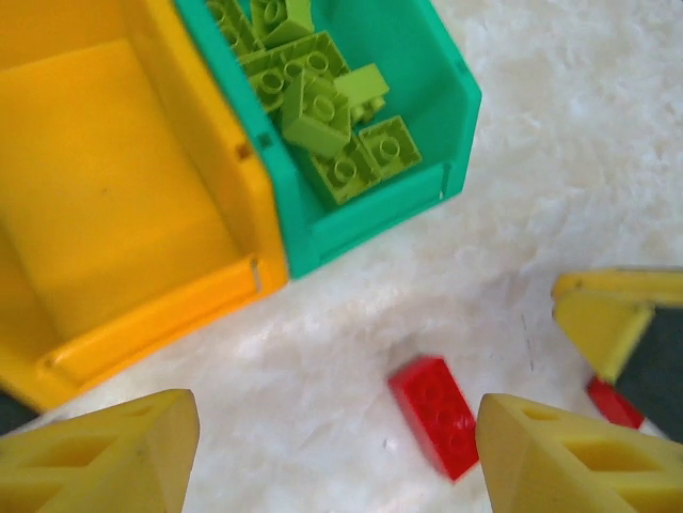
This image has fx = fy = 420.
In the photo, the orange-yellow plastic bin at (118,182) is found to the left of the gripper.
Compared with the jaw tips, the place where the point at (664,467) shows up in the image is lower.
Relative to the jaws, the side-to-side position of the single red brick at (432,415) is 5.4 centimetres right.
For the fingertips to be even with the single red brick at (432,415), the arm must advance 10.6 centimetres.
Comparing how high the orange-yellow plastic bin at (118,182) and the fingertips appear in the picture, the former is higher.
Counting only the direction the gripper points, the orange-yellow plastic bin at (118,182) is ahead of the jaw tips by 15.0 centimetres.
